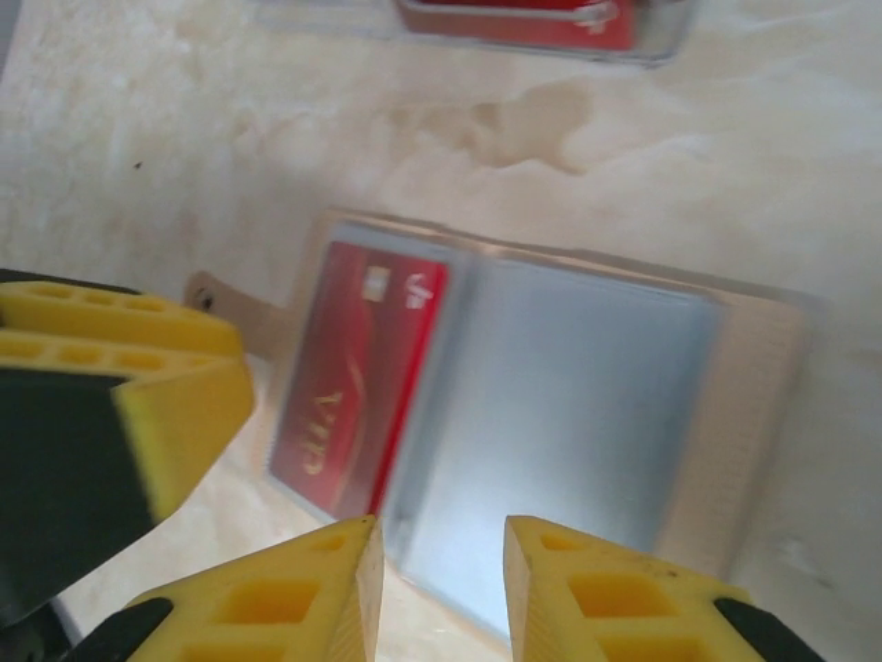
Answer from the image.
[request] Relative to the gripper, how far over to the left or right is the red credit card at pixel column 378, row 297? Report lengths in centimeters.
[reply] Something like 2.0 centimeters left.
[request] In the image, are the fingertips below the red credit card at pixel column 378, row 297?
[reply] Yes.
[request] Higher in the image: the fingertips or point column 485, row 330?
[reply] In the image, point column 485, row 330 appears higher than the fingertips.
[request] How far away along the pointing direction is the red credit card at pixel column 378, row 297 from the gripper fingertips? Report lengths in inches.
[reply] 3.7 inches in the pointing direction.
